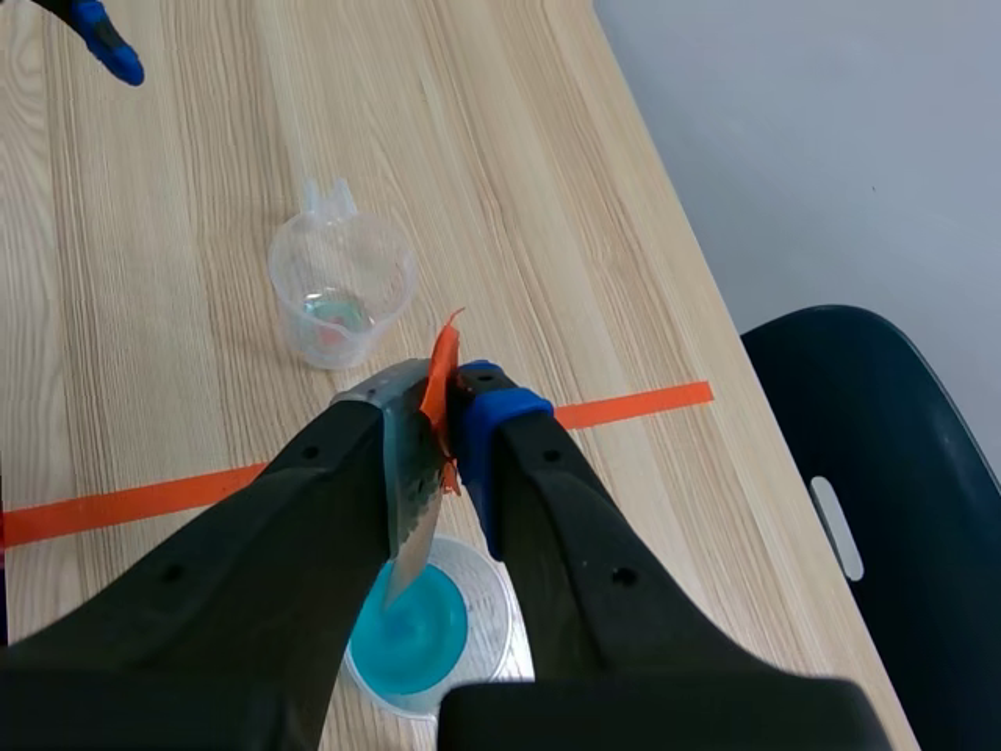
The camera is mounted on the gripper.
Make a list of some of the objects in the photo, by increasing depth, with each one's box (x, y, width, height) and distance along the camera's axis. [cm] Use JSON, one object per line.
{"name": "clear plastic cup", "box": [344, 535, 171, 185], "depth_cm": 39.6}
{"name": "clear plastic cup", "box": [267, 180, 149, 189], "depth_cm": 48.9}
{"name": "dark green plastic chair", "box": [743, 307, 258, 442], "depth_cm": 60.6}

